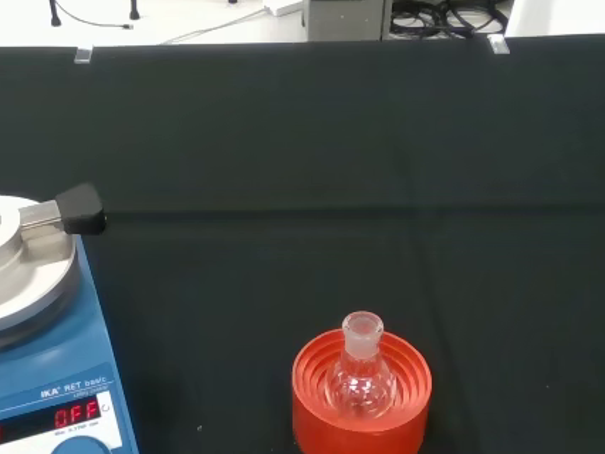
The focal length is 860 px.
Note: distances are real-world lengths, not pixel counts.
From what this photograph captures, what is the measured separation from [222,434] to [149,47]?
1.914ft

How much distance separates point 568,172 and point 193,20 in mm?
1992

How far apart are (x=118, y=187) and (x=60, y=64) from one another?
0.843 ft

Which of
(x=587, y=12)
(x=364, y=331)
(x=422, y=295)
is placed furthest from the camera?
(x=587, y=12)

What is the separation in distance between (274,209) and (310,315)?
143mm

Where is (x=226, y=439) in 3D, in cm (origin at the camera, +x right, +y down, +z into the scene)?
(-5.3, 14.9, 60.4)

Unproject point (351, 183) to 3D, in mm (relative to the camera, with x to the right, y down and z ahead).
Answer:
(48, -42, 844)

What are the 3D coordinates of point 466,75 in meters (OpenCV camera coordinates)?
(0.188, -0.174, 1.012)

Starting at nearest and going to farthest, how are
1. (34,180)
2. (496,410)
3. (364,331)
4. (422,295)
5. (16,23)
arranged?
(364,331) < (496,410) < (422,295) < (34,180) < (16,23)

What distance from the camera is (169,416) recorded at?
61.7 centimetres

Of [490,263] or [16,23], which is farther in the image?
[16,23]

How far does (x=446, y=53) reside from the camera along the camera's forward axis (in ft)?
3.455

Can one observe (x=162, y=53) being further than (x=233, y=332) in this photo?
Yes

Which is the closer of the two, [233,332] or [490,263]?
[233,332]

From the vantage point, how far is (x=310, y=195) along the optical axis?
828 mm

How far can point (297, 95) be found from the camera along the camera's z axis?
38.10 inches

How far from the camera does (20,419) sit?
1.815 ft

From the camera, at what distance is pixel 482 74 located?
101.6 centimetres

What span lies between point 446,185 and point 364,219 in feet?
0.327

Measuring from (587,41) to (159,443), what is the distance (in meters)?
0.757

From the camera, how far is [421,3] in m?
2.732

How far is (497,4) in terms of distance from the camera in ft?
8.945

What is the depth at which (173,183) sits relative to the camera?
2.740 ft
